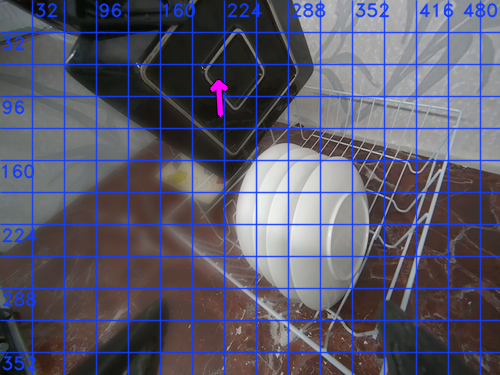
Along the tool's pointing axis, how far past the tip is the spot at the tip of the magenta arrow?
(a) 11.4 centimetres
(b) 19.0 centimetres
(b)
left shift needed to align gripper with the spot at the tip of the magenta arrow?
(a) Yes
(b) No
(a)
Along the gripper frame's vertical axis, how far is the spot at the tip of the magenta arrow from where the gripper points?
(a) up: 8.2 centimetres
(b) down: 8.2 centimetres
(a)
